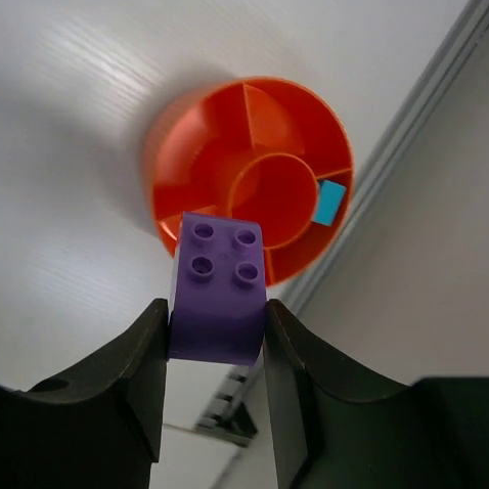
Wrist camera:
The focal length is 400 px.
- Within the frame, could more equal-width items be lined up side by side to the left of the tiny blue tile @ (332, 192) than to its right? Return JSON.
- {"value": "yes"}
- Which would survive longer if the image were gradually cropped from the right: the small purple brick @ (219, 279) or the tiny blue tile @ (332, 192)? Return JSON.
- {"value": "the small purple brick"}
